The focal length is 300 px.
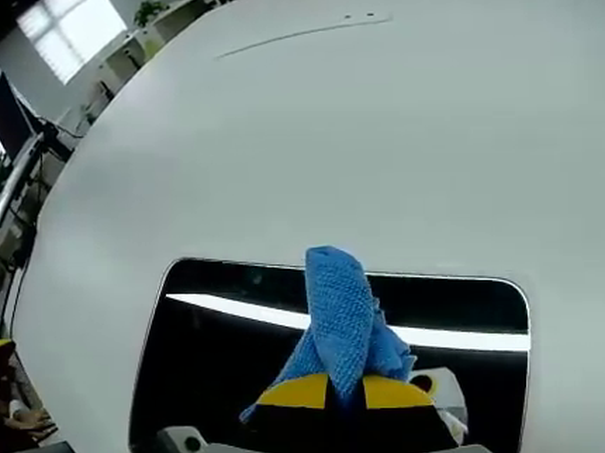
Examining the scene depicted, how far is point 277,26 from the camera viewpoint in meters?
0.445

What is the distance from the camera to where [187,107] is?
367 mm

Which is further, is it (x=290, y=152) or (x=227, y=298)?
(x=290, y=152)

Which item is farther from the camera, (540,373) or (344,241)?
(344,241)

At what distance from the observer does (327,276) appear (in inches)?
4.69

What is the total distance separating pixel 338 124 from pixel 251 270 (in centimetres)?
13.7

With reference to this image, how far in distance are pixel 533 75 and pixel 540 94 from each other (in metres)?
0.036

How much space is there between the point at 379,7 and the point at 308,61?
195 mm

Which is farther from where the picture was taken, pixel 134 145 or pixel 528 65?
pixel 134 145

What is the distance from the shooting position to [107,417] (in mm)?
166

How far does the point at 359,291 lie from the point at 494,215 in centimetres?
9.9

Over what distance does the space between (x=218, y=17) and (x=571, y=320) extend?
40.40 inches

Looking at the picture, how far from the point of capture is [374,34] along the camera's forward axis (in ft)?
1.017

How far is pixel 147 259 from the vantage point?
0.764ft

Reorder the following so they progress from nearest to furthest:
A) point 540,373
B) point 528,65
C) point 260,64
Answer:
point 540,373 < point 528,65 < point 260,64

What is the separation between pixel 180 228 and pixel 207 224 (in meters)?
0.030

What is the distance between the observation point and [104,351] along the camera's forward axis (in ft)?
0.660

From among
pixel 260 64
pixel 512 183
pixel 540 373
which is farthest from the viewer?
pixel 260 64

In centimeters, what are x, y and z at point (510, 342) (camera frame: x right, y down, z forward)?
(9.5, 5.3, 10.4)

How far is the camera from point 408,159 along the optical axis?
0.616 feet

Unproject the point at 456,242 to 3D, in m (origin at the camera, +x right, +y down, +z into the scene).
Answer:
(0.084, 0.008, 0.147)

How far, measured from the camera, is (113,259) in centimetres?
25.6

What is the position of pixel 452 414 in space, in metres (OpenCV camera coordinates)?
(0.065, 0.082, 0.098)
